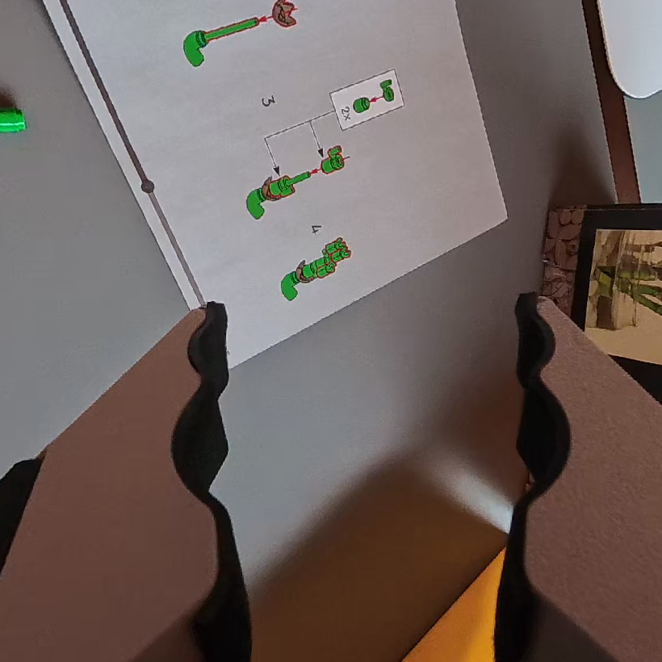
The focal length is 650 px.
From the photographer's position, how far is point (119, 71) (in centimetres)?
25.3

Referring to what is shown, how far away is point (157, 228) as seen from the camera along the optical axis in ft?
0.879

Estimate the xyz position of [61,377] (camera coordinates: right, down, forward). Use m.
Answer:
(-0.102, 0.019, 0.259)

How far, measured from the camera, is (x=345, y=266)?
309 millimetres

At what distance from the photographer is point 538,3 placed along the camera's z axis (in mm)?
338

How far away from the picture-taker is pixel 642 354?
31.1 centimetres

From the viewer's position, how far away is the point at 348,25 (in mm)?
291

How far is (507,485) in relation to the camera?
0.381 metres

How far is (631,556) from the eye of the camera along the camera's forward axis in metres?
0.072

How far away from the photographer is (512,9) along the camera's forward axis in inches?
13.03
